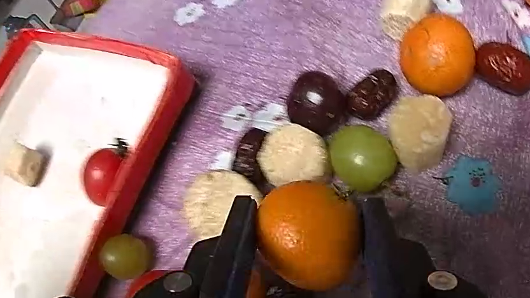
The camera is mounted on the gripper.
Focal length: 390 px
To be horizontally centred in the photo, the green grape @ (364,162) would need to move left.
The green grape is the target; the vertical direction the orange @ (439,55) needs to travel in the image is down.
For it to be horizontally centred in the picture, the orange @ (439,55) would have to travel to the left.
